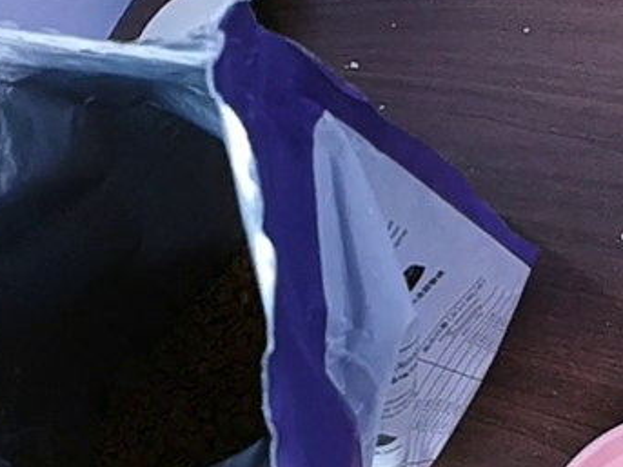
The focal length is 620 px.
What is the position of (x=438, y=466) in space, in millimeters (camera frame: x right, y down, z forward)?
(69, 127, 316)

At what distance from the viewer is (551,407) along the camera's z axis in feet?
0.99

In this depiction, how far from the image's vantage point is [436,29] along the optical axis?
458mm

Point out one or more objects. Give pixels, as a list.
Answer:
- pet food (186, 378)

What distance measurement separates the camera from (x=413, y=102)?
17.10 inches

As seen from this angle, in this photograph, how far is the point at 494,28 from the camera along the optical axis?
43.3cm

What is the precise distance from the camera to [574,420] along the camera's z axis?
0.964ft

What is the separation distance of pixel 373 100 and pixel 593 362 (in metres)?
0.25

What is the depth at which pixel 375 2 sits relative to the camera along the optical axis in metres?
0.50

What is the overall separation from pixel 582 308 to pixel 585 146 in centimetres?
10.7

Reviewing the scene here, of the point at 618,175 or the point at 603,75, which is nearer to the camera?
the point at 618,175

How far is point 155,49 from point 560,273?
0.30 meters

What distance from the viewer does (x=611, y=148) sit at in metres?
0.35

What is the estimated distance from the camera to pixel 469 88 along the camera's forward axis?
419 millimetres

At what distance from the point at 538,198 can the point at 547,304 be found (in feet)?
0.22

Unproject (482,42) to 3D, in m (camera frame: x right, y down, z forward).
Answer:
(0.126, -0.142, 0.432)
